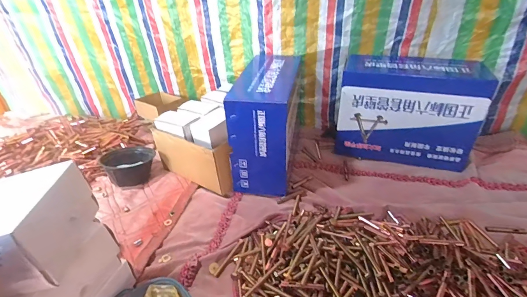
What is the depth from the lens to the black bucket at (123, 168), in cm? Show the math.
Edge pixels: (98, 161), (152, 161)
Actual size across the view ≈ 17.6 cm
Size in the image = 152 − 98 = 54 px
Focal length ≈ 300 px
Depth = focal length × actual size / size in the image = 300 × 17.6 / 54 = 97.8 cm
